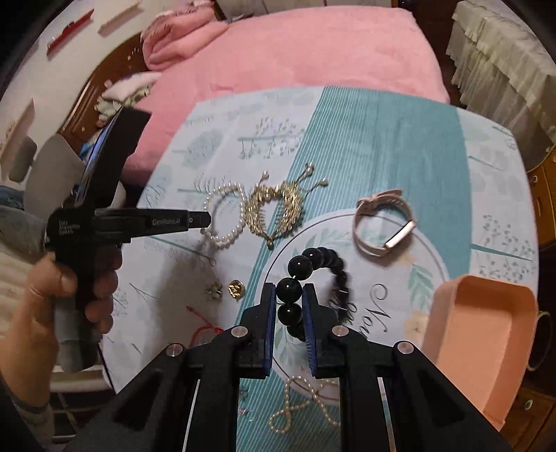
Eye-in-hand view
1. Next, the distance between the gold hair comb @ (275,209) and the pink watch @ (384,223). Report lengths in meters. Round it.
About 0.11 meters apart.
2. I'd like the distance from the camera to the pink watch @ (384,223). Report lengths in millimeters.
The camera is 184 millimeters from the pink watch @ (384,223).
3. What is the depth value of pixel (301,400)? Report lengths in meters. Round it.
0.15 meters or so.
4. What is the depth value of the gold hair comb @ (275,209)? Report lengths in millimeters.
The camera is 221 millimeters from the gold hair comb @ (275,209).
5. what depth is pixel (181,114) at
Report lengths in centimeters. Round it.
I'd estimate 61 centimeters.
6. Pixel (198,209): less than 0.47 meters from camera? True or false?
true
